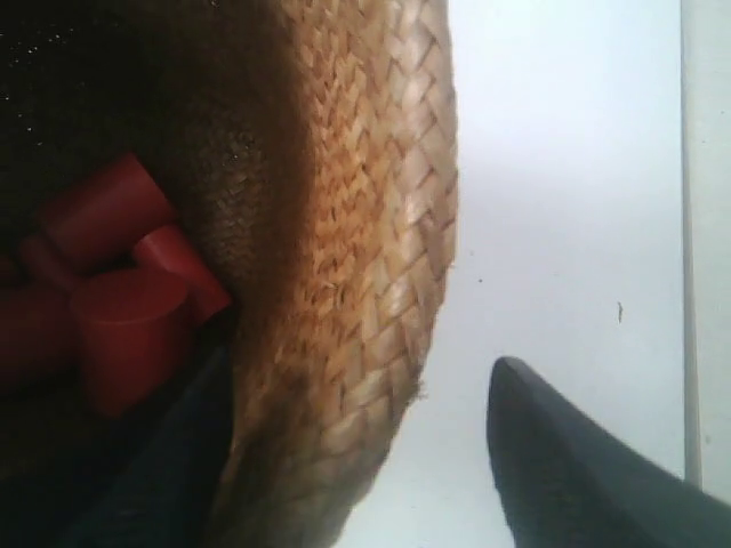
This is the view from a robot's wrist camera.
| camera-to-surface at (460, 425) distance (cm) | 34.2 |
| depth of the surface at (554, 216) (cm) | 38.9 |
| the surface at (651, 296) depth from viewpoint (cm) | 39.2 |
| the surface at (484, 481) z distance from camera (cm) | 33.7 |
